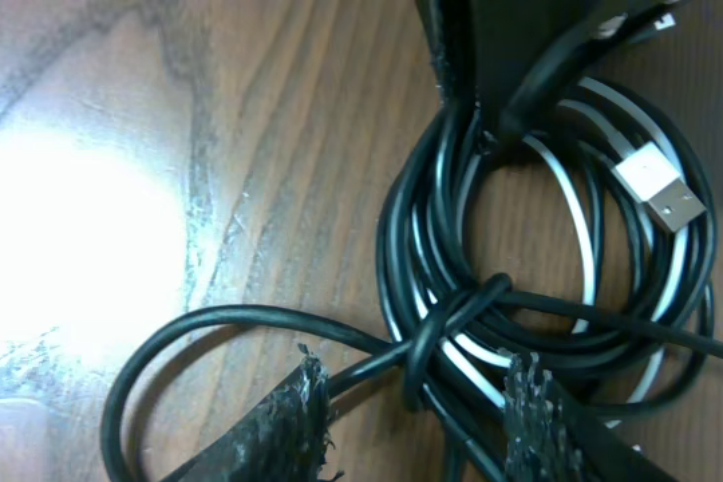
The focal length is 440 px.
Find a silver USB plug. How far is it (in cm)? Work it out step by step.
Location: (647, 174)
Edge pixels: (632, 155), (686, 222)
Apparent size = sqrt((686 - 632)^2 + (222 - 155)^2) = 86 px
Actual size: about 2.5 cm
Distance = focal length * actual size / apparent size = 440 * 2.5 / 86 = 12.8 cm
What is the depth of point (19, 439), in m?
0.11
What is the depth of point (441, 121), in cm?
12.6
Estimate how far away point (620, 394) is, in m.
0.14
